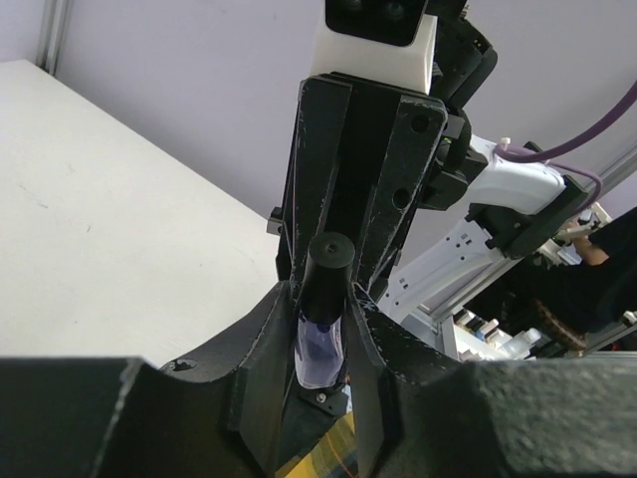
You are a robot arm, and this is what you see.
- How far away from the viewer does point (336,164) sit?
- Around 180 mm
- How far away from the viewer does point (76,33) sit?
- Around 770 mm
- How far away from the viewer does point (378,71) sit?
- Around 180 mm
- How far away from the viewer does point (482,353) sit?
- Around 876 mm
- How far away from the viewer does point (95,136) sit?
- Around 725 mm
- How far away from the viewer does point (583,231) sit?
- Around 1725 mm
